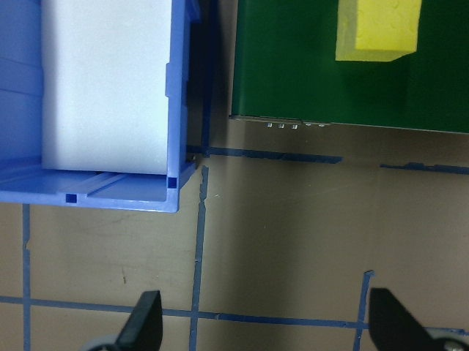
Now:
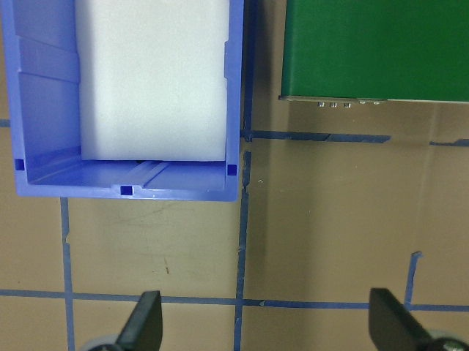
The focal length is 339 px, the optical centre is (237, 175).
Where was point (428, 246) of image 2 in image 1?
[380, 266]
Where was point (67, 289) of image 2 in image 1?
[26, 295]
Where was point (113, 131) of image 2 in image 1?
[73, 143]
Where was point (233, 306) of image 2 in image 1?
[188, 319]
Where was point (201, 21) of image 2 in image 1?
[159, 43]
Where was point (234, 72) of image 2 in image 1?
[175, 92]
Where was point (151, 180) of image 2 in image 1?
[98, 190]
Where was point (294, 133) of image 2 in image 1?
[249, 151]
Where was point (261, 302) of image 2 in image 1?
[216, 315]
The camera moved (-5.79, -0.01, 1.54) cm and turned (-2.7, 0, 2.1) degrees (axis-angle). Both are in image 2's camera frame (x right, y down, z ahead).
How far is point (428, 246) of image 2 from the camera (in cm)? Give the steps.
Match in image 1: (380, 266)
Lens distortion: small
Corrected for the turn = (380, 266) rotated by (2.7, 0, -2.1) degrees = (381, 244)
Shift in x = 381 − 428 = -47 px
Pixels from centre = 381 − 237 = 144 px
Depth = (focal length × move right − pixels from centre × move ahead) ÷ shift = (339 × (-5.79) − 144 × 1.54) ÷ (-47) = (-1962.81 − 221.76) ÷ (-47) = -2184.57 ÷ (-47) = 46.5 cm
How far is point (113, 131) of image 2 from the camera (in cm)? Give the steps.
Match in image 1: (73, 143)
Lens distortion: small
Corrected for the turn = (73, 143) rotated by (2.7, 0, -2.1) degrees = (71, 133)
Shift in x = 71 − 113 = -42 px
Pixels from centre = 71 − 237 = -166 px
Depth = (focal length × move right − pixels from centre × move ahead) ÷ shift = (339 × (-5.79) − (-166) × 1.54) ÷ (-42) = (-1962.81 − (-255.64)) ÷ (-42) = -1707.17 ÷ (-42) = 40.6 cm
